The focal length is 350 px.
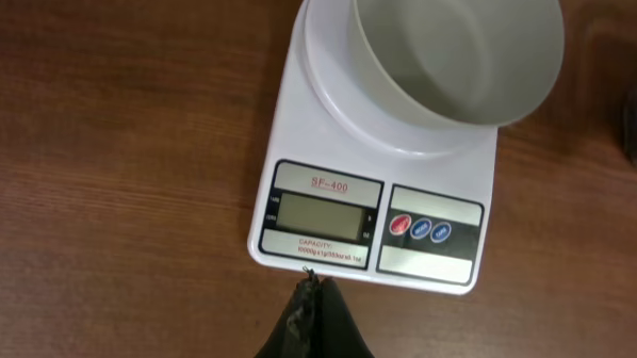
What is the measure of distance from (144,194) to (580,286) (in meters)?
0.323

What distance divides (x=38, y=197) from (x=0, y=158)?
0.096 feet

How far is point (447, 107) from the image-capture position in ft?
0.674

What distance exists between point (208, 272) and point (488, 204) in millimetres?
186

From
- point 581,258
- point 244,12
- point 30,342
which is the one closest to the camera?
point 30,342

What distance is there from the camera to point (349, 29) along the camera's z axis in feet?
0.565

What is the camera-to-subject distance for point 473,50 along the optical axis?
0.710 ft

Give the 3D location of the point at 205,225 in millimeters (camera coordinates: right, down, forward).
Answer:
(-68, 28, 210)

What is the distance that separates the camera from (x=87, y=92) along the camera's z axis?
0.204 meters

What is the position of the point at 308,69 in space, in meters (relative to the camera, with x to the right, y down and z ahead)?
(-0.006, -0.064, 0.203)

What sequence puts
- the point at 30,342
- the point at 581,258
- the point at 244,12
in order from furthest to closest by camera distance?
1. the point at 581,258
2. the point at 244,12
3. the point at 30,342

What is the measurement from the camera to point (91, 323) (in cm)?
19.0

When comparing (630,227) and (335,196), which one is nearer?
(335,196)

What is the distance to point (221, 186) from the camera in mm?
215

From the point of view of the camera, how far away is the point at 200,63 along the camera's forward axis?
22.2 centimetres

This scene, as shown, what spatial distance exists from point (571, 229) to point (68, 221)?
35.1 centimetres

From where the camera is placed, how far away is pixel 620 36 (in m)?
0.314

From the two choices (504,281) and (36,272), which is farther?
(504,281)

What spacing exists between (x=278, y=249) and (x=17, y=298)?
13.8cm

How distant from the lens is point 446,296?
0.239 m

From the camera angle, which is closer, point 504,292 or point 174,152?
point 174,152

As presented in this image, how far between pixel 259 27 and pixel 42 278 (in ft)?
0.644

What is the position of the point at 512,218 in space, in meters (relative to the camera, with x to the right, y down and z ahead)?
(0.148, 0.030, 0.260)
